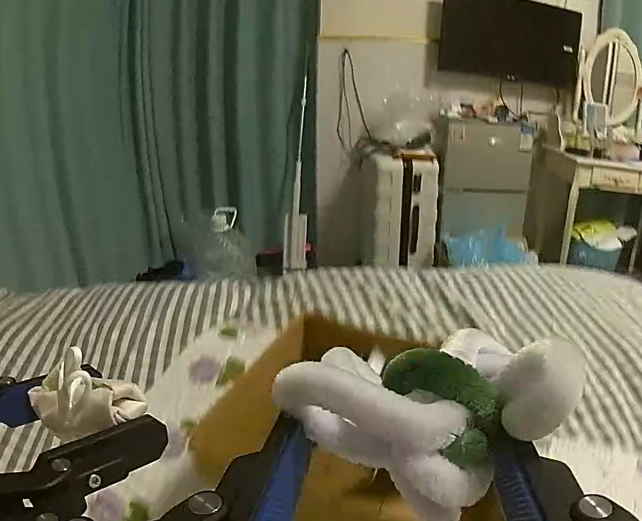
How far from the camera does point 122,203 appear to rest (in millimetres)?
1989

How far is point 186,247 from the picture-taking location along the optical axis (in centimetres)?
209.3

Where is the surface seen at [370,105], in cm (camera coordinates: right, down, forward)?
(20.9, -73.0, 203.8)

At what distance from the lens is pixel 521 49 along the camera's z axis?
6.059 feet

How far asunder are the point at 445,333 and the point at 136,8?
2068 millimetres

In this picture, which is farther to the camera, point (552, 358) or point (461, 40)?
point (461, 40)

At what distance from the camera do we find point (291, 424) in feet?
0.35

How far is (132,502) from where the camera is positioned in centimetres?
35.2

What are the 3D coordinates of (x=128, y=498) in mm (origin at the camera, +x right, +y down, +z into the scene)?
(-190, 213, 356)

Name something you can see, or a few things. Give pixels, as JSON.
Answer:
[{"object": "white-and-green plush toy", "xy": [430, 401]}]

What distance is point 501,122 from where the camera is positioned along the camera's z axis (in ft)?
5.67

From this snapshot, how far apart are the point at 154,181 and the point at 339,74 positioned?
1.02 metres

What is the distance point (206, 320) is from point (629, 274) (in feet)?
7.81

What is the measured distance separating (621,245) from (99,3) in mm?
2648

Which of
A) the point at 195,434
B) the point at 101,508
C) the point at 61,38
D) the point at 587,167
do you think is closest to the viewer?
the point at 195,434

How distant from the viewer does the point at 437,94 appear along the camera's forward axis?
1991 mm

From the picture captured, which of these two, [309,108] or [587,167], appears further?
[309,108]

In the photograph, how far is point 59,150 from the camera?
1.40 meters
